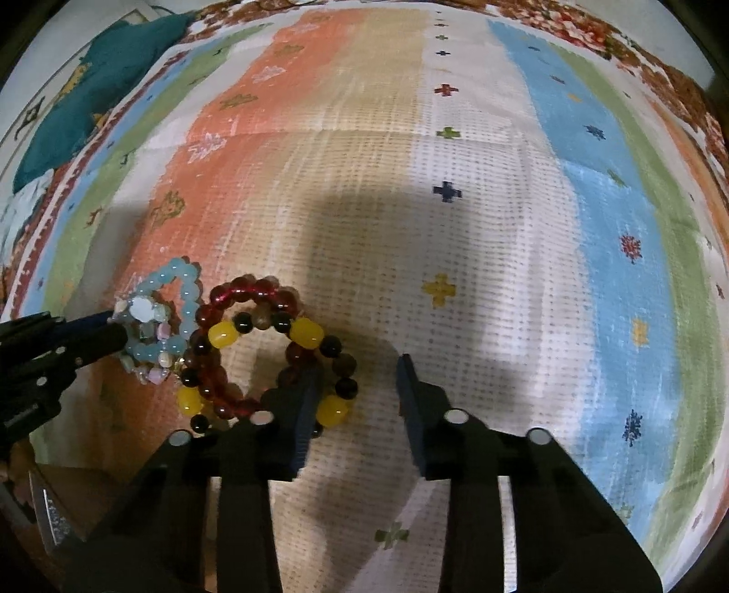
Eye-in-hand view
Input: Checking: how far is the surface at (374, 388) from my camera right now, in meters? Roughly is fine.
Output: about 0.12 m
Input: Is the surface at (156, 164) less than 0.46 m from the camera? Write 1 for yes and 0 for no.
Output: 1
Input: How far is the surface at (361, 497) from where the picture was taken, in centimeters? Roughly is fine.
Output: about 10 cm
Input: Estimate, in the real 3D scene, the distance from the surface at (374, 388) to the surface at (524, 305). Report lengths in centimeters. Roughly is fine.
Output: about 8 cm
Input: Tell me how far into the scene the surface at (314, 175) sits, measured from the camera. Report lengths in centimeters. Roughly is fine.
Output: about 16 cm
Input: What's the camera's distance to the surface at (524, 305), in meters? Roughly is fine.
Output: about 0.12 m
